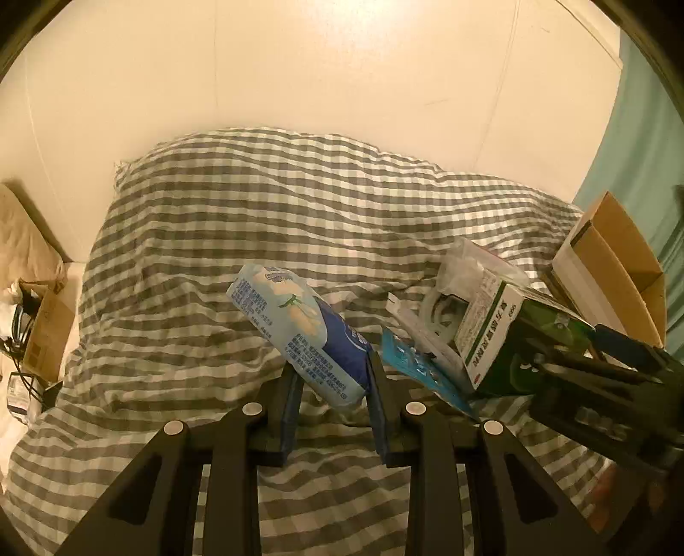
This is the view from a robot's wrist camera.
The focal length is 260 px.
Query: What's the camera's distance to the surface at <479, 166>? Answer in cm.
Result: 34.4 centimetres
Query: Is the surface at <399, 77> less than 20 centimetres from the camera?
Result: no
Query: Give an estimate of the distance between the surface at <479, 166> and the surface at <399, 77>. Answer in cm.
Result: 19.8 centimetres
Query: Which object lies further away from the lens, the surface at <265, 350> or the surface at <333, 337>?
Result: the surface at <265, 350>
